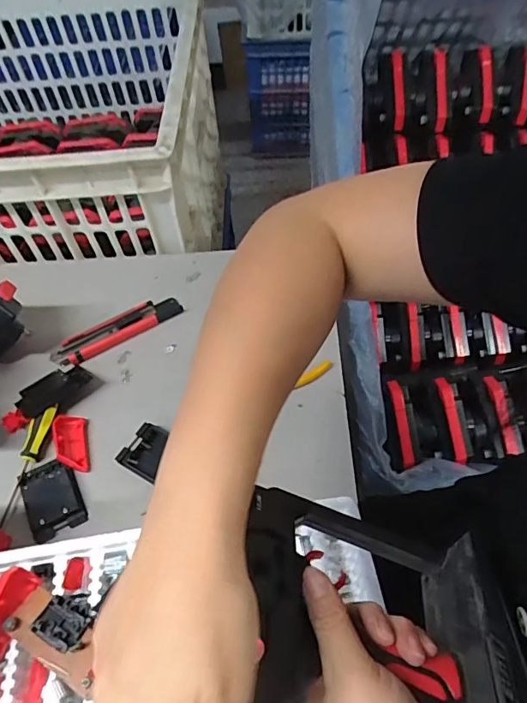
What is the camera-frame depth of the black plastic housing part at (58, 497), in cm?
49.5
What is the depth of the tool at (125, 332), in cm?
61.3
